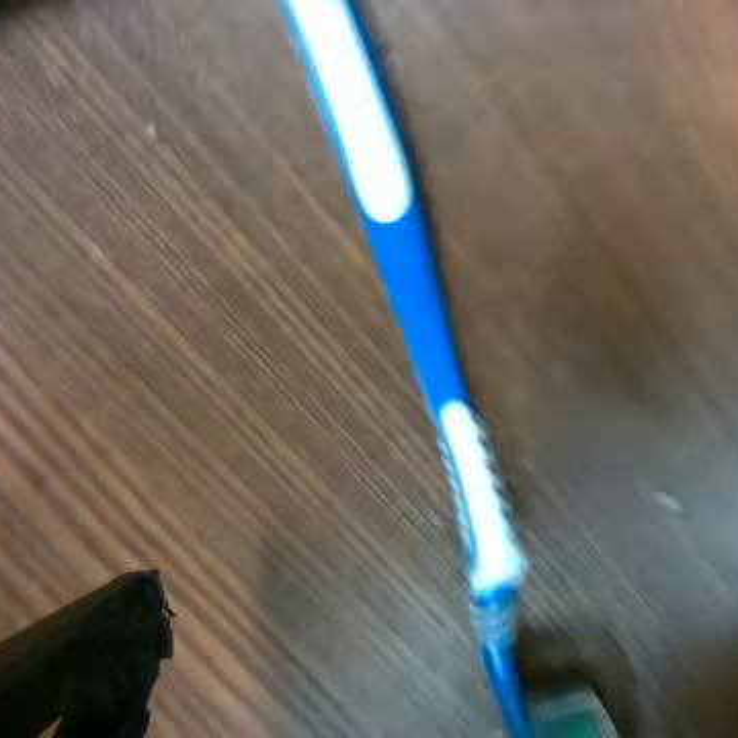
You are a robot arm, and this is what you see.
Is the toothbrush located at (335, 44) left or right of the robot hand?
Left
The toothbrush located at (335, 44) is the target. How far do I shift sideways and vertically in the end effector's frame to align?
2 cm left / 7 cm up
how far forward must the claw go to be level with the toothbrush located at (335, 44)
4 cm
